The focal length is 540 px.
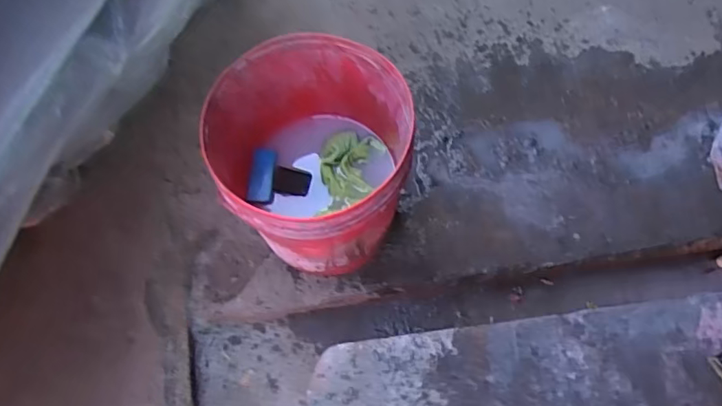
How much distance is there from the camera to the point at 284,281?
3.580 feet

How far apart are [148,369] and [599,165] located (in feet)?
3.477

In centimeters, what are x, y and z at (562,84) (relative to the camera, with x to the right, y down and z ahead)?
(45.5, -26.7, 123.0)

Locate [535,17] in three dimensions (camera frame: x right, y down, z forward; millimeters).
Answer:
(422, -447, 1310)

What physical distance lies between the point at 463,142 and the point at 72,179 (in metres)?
0.819

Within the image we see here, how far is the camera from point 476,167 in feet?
3.851

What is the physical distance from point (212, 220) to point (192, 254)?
82mm

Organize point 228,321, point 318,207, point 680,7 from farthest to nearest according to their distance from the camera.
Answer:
point 680,7, point 228,321, point 318,207

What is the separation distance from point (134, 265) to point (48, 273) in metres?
0.200

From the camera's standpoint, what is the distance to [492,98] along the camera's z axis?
122.9 cm

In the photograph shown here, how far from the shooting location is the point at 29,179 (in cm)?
79.1

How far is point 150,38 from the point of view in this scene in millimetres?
1072

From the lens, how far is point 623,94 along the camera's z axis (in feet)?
4.014

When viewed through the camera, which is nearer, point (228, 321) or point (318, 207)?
point (318, 207)

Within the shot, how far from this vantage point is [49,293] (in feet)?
3.319

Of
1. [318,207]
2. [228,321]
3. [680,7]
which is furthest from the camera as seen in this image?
[680,7]

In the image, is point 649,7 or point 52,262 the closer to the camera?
point 52,262

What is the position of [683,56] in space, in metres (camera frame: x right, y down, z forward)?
(0.746, -0.339, 1.255)

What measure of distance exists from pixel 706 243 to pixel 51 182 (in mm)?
1264

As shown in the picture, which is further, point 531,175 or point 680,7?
point 680,7

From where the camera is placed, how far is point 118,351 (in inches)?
44.18

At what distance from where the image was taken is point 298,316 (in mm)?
1116

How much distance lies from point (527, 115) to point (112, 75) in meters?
0.849
